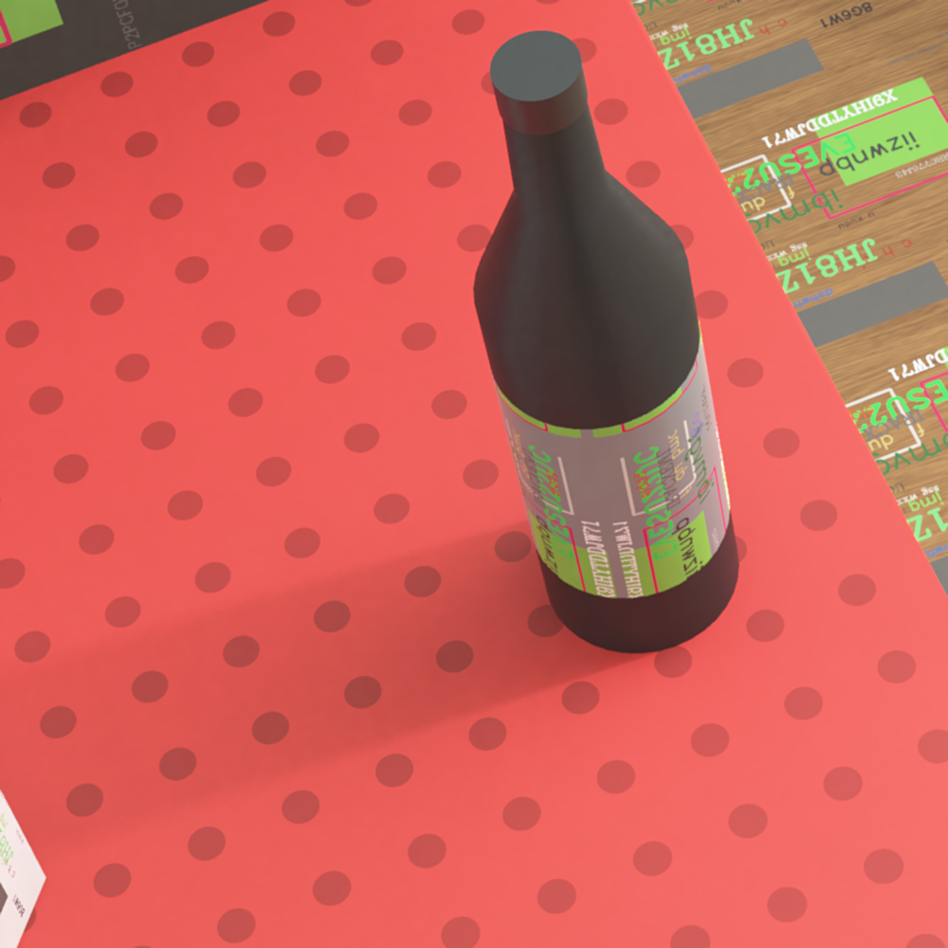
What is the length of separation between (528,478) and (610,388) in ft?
0.27

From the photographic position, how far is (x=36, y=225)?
158.2 centimetres

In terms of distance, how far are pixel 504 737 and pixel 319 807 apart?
0.07 meters

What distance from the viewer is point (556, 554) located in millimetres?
1376

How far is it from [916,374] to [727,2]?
37.1cm

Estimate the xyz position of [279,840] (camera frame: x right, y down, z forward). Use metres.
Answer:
(-0.073, 0.138, 1.391)

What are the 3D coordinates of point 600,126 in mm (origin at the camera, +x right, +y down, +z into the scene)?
(54, -147, 1565)

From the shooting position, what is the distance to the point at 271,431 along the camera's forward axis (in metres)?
1.50

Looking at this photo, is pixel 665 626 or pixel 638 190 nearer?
pixel 665 626

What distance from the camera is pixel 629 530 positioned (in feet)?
4.41

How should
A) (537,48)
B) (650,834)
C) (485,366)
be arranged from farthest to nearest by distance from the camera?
1. (485,366)
2. (650,834)
3. (537,48)

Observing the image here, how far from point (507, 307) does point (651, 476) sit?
9.7cm

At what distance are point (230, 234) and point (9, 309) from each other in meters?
0.10

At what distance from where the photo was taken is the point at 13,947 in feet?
4.52

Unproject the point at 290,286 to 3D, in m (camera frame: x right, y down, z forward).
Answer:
(-0.077, -0.078, 1.542)

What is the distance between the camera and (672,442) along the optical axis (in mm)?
1314

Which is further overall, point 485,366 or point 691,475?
point 485,366

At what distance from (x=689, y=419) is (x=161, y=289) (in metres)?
0.32

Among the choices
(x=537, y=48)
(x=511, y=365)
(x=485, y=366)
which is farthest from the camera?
(x=485, y=366)

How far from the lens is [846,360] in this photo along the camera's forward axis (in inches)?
99.11

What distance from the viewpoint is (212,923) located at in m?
1.38

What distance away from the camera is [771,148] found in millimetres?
2632
